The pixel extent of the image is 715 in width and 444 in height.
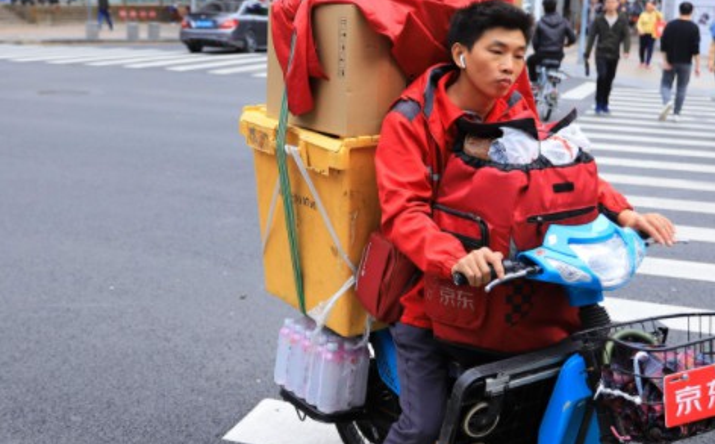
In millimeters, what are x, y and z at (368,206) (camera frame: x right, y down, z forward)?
(37, -49, 3188)

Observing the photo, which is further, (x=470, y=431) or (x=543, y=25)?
(x=543, y=25)

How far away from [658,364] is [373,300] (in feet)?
3.07

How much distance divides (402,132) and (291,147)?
22.2 inches

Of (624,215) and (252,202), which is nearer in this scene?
(624,215)

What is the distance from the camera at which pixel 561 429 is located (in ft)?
8.93

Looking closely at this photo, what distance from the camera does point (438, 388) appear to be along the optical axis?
2.92m

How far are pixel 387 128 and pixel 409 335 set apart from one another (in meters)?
0.62

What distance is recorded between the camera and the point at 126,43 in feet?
108

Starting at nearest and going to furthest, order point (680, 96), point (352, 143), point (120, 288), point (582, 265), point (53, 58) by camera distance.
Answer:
point (582, 265), point (352, 143), point (120, 288), point (680, 96), point (53, 58)

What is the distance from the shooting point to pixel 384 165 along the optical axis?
2891 mm

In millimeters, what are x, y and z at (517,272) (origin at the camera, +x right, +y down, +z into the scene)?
(410, 128, 2525)

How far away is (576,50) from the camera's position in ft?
114

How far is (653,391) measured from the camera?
2.40m

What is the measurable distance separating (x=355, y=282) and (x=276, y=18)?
0.96 metres

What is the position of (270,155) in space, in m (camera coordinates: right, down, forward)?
(-0.32, -0.24, 3.56)

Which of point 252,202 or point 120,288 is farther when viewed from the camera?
point 252,202

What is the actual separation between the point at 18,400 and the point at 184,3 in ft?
150

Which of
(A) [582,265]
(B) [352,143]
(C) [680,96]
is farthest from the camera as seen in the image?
(C) [680,96]

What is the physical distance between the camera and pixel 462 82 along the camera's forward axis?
117 inches

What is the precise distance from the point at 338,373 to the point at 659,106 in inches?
624

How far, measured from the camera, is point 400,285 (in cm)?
301

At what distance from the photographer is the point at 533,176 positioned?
2.68m
